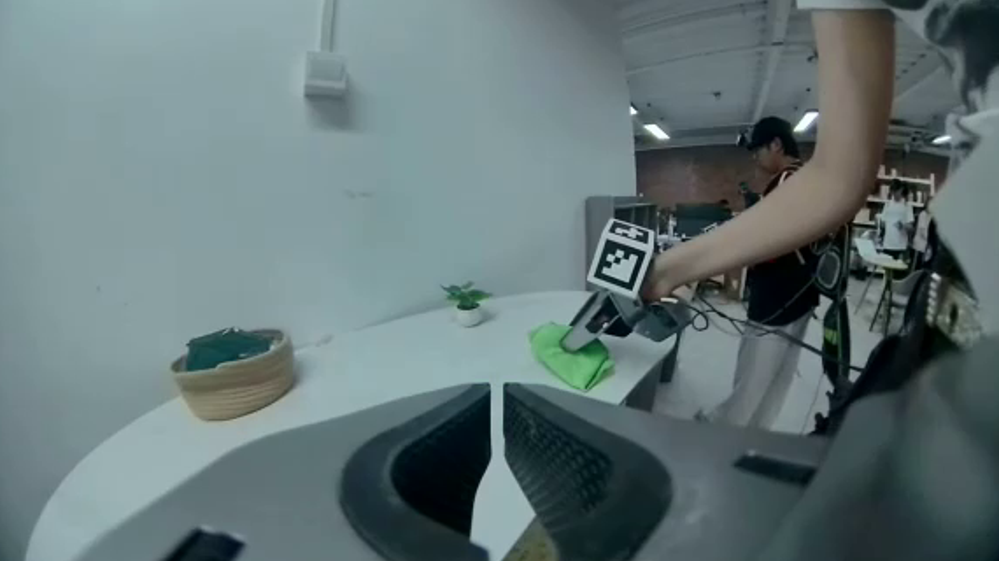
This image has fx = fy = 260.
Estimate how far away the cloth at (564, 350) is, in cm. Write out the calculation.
True size ≈ 13.9 cm
Edges: (532, 329), (605, 378)
Size in pixels = √((605 - 532)² + (378 - 329)²) = 88 px
Depth = focal length · true size / size in pixels = 260 · 13.9 / 88 = 41.1 cm
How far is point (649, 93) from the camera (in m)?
3.20
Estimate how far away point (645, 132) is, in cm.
423.1
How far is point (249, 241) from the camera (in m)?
0.41
